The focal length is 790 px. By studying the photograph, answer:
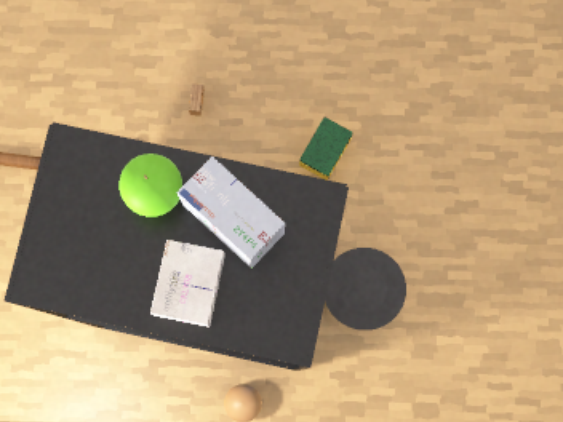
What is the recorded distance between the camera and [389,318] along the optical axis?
55.54 inches

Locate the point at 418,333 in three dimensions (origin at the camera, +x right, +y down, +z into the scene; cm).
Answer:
(24.8, 22.1, 142.3)

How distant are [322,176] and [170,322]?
24.59 inches

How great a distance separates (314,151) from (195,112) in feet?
0.761

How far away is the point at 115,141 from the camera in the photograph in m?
0.953

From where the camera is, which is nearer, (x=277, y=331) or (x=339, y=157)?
(x=277, y=331)

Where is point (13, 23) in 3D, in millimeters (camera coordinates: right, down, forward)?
(-509, -356, 1536)

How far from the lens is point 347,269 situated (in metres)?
1.439

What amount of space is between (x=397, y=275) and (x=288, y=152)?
30.4cm

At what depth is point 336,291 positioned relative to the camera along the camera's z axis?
4.687 ft

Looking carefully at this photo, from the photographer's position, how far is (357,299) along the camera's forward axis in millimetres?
1430

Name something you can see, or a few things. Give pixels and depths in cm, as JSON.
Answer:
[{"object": "box", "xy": [187, 283], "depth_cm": 88.9}, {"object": "sponge", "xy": [325, 147], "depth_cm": 145.4}, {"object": "ball", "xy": [242, 403], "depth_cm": 132.8}]

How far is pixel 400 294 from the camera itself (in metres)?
1.421

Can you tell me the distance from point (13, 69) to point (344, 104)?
0.628 meters

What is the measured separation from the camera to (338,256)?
143.2 centimetres

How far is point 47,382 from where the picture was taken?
4.582 feet

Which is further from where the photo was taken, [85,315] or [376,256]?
[376,256]
